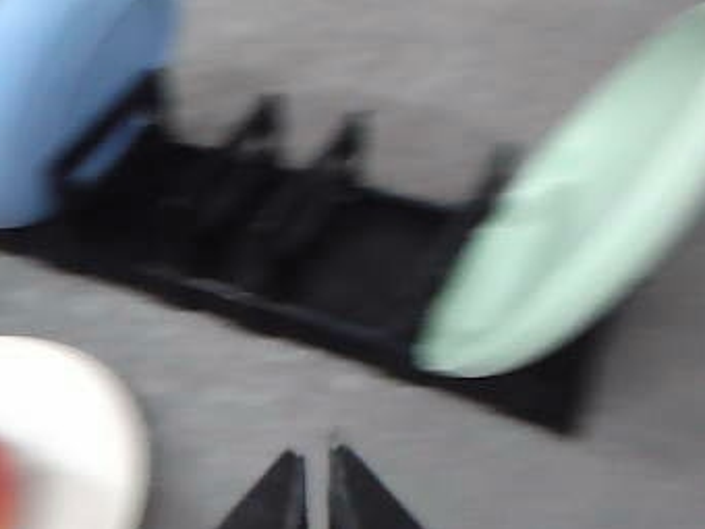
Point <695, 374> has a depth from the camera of 0.468m.
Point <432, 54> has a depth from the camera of 0.683m.
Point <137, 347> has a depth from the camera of 0.504m.
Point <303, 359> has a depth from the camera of 0.491m.
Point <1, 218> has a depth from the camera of 0.509m.
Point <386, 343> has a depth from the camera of 0.467m.
